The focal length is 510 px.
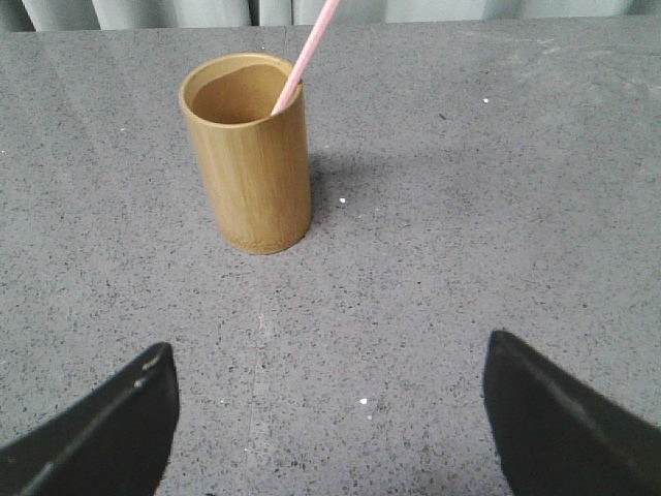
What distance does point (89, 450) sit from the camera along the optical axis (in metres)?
0.076

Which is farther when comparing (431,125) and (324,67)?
(324,67)

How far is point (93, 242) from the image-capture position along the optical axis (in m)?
0.421

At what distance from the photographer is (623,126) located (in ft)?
1.649

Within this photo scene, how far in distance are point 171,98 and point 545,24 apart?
45.7cm

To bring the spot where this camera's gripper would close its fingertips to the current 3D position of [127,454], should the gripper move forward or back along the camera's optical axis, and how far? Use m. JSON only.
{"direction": "back", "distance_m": 0.027}

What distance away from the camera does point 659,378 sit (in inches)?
13.24

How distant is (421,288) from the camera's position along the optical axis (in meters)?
0.385

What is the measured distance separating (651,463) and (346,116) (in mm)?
482

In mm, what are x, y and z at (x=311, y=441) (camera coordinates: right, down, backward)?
(-10, 126, -314)

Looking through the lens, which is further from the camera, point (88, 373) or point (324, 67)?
point (324, 67)

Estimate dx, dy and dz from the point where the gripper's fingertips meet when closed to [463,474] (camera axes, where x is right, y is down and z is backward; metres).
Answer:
(0.077, 0.108, -0.184)

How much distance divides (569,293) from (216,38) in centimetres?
48.9

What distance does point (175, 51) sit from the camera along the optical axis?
23.86 inches

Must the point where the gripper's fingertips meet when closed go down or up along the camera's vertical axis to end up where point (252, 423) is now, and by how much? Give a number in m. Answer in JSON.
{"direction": "down", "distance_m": 0.086}

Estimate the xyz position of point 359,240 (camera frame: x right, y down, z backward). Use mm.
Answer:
(27, 3, -416)

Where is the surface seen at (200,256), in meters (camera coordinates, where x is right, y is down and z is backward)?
(-0.101, 0.017, -0.408)

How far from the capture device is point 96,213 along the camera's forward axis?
1.450 feet

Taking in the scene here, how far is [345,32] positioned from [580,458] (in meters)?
0.620

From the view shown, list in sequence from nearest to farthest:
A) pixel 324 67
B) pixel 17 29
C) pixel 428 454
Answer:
pixel 428 454, pixel 324 67, pixel 17 29

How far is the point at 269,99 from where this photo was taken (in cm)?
37.4

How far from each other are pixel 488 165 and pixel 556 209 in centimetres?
7.2

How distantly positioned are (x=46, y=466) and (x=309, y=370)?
28.3 cm

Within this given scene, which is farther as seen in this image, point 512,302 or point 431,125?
point 431,125

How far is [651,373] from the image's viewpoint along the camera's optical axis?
33.8cm

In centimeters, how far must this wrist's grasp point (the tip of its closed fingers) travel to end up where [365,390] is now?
23.0

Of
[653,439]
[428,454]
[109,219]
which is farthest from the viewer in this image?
[109,219]
